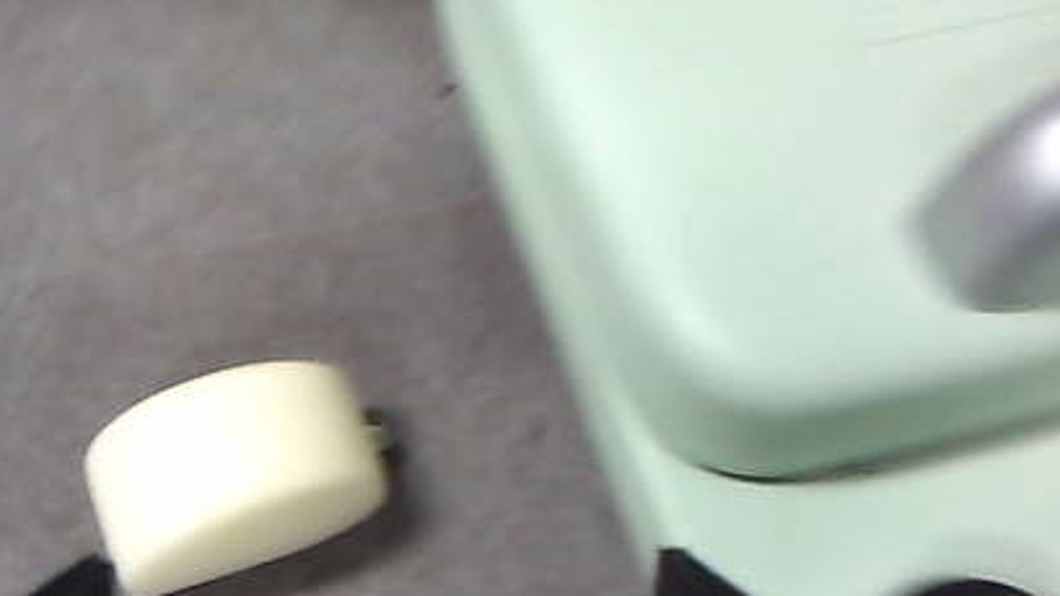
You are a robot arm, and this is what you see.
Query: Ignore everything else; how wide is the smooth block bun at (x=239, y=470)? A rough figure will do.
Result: about 4 centimetres
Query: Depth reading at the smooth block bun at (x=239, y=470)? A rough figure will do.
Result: about 24 centimetres
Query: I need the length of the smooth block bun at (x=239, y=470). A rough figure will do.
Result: about 6 centimetres
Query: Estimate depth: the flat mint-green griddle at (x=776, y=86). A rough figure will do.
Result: about 22 centimetres
